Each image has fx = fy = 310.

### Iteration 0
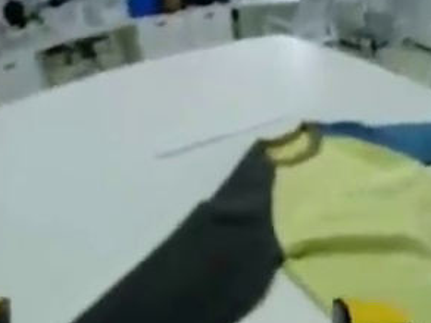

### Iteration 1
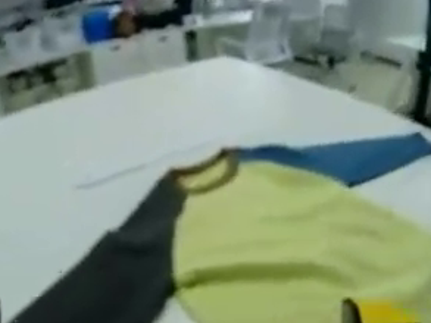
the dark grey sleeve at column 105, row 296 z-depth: 30.2 centimeters
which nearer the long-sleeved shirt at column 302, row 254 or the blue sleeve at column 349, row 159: the long-sleeved shirt
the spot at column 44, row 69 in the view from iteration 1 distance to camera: 398.3 centimeters
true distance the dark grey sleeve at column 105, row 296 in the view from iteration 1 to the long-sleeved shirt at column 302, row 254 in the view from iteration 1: 22.8 centimeters
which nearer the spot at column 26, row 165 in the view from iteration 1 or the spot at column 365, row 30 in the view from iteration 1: the spot at column 26, row 165 in the view from iteration 1
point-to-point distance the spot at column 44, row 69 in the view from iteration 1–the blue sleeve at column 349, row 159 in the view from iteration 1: 460.4 centimeters
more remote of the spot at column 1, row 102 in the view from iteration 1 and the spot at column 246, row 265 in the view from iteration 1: the spot at column 1, row 102 in the view from iteration 1
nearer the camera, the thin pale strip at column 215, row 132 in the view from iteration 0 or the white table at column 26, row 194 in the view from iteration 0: the white table
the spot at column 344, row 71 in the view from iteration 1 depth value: 379.8 centimeters
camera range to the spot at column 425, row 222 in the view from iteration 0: 33.1 centimeters
